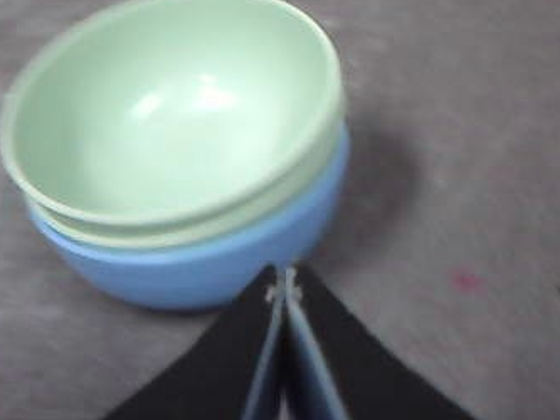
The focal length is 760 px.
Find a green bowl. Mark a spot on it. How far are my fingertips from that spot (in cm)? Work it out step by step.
Where the fingertips would meet: at (285, 283), depth ~ 13.4 cm
Green bowl: at (180, 113), depth ~ 38.3 cm
Forward = object depth - fingertip depth = 38.3 - 13.4 = 24.9 cm
Right of the fingertips ~ -5.3 cm
Down from the fingertips ~ -3.8 cm
Straight-line distance = sqrt(forward**2 + right**2 + down**2) = sqrt(24.9**2 + (-5.3)**2 + (-3.8)**2) = 25.7 cm
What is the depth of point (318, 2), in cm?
55.9
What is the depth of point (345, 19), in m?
0.53
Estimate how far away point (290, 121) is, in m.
0.35
